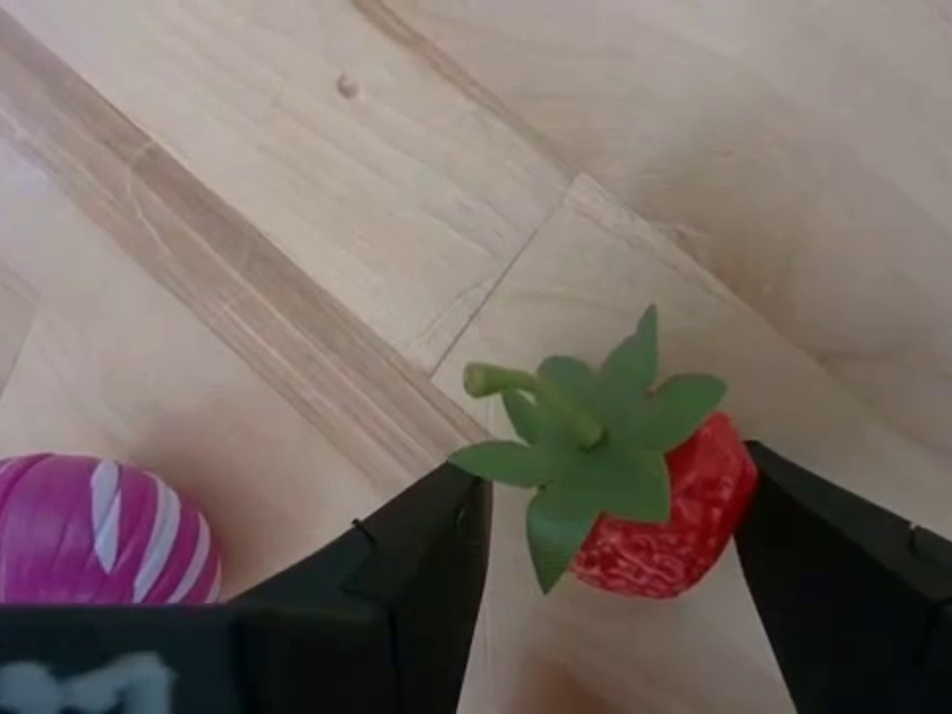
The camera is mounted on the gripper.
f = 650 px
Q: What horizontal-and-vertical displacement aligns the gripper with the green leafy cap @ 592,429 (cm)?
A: 0.5 centimeters left; 1.8 centimeters up
